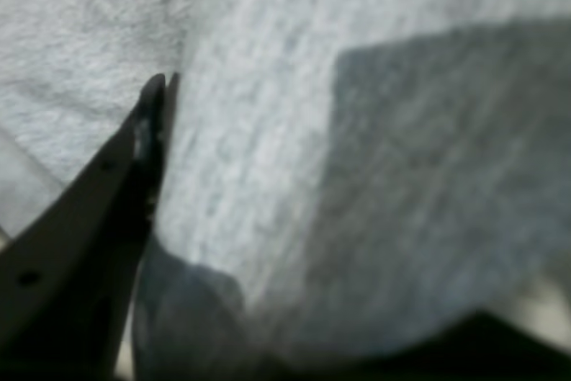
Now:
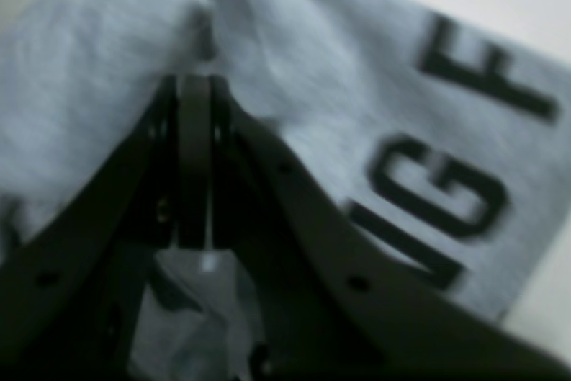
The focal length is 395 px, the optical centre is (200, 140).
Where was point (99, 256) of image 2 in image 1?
on the gripper
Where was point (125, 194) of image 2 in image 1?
on the gripper
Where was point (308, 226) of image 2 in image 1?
on the gripper
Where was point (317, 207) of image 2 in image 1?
on the gripper
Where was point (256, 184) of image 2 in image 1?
on the gripper
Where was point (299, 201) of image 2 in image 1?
on the gripper
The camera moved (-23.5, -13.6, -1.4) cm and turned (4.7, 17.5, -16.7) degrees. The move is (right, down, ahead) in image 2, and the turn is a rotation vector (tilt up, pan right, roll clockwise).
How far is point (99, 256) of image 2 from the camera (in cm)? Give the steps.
Same point in image 1: it moves with the camera, so can't triangulate
Depth ~ 6.1 cm
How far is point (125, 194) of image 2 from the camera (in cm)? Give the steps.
Same point in image 1: it moves with the camera, so can't triangulate
Depth ~ 7.5 cm
